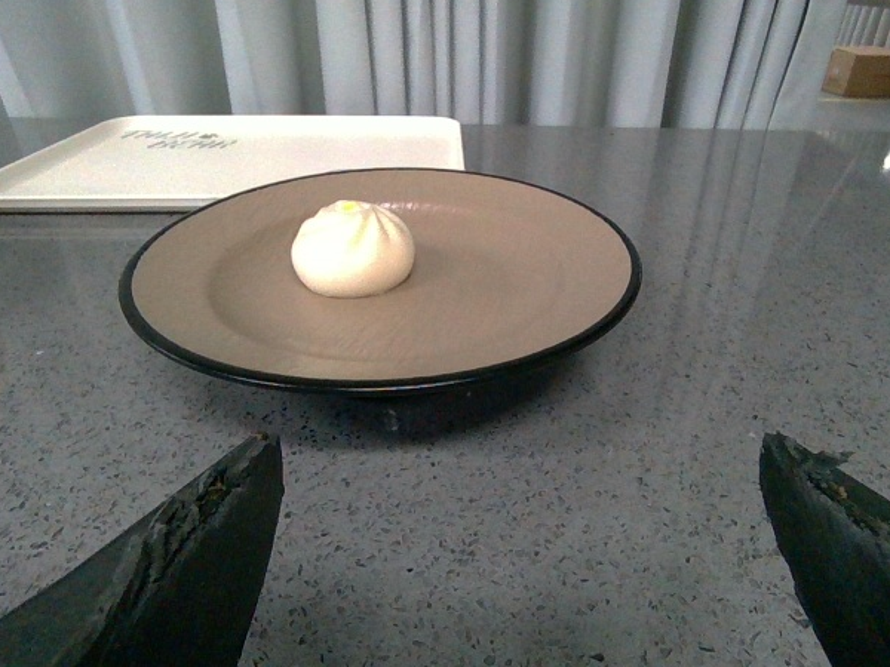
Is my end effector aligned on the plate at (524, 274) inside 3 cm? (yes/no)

no

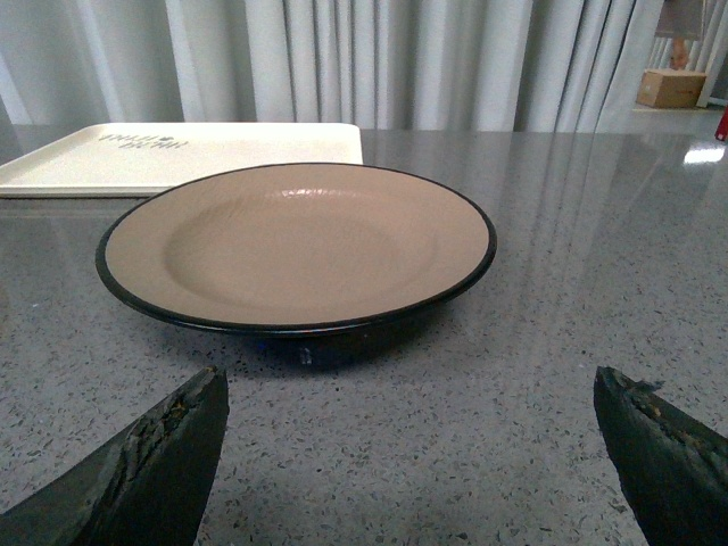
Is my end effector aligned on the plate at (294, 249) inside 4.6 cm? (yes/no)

no

